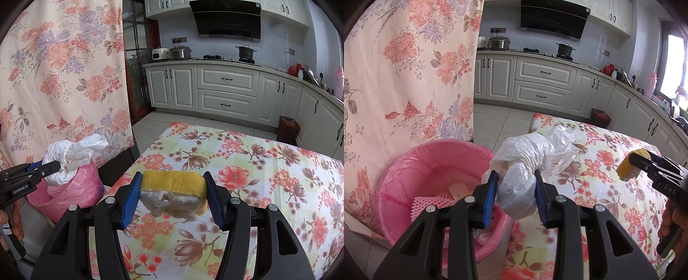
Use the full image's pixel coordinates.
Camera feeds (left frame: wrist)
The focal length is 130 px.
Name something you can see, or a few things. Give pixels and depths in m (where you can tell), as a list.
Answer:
- bag (69,155): 0.159 m
- flowered tablecloth (258,176): 0.260 m
- worn yellow sponge (174,189): 0.097 m
- dark bin (288,129)

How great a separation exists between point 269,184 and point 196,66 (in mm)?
1502

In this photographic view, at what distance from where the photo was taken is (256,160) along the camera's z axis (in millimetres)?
301

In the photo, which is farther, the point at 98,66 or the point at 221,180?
the point at 98,66

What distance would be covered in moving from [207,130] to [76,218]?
429 mm

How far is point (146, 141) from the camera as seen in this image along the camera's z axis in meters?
1.477

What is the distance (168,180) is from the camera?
0.105 m

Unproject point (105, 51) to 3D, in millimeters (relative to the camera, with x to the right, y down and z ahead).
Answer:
(-295, -399, 426)

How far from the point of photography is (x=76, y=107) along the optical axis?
39.3 centimetres

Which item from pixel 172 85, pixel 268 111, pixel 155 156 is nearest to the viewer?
pixel 155 156

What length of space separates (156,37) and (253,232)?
8.310ft

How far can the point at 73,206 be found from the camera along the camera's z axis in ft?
0.193

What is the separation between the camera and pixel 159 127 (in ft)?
5.545

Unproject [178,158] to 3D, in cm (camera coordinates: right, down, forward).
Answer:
(1.4, 4.3, 34.3)

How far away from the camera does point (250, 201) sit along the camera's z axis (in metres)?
0.216

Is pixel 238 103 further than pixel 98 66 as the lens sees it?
Yes

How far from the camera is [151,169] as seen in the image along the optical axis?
325mm

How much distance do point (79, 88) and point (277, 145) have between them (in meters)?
0.735
